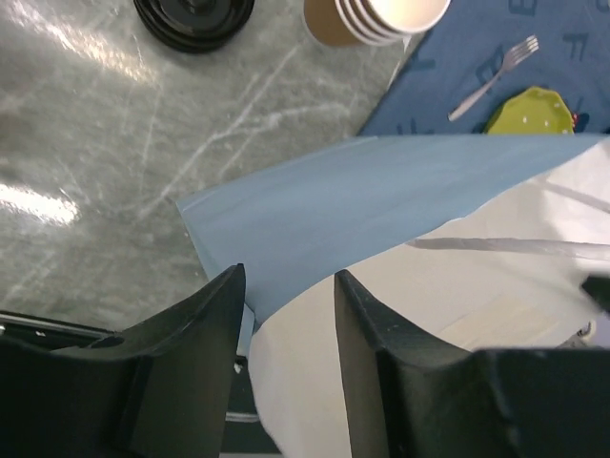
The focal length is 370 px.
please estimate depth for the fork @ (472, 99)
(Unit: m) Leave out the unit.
0.484
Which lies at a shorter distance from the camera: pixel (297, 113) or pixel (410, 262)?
pixel (410, 262)
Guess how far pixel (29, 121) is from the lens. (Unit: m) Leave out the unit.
0.304
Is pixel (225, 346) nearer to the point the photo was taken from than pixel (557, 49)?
Yes.
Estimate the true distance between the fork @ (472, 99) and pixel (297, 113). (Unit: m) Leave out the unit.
0.247
